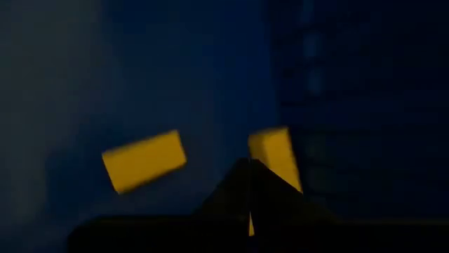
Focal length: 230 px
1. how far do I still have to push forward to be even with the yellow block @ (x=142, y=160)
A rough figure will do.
about 6 cm
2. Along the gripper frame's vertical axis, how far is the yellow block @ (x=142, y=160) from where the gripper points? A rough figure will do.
down 3 cm
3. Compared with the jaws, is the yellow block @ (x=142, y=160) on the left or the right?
left
